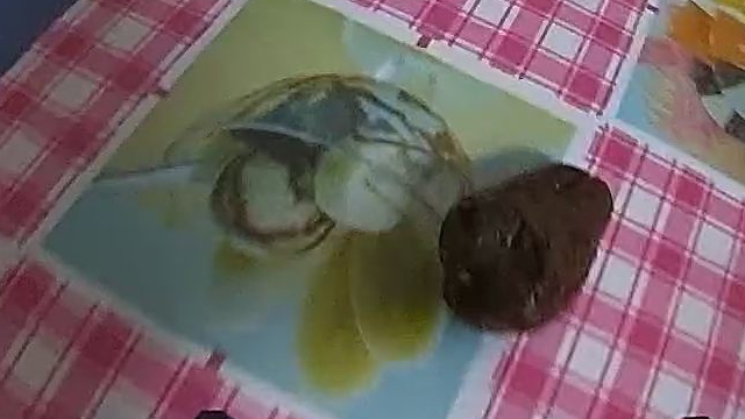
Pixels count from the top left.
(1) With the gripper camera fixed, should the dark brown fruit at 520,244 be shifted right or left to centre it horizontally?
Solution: Left.
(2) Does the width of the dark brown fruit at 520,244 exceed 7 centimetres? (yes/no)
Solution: No.
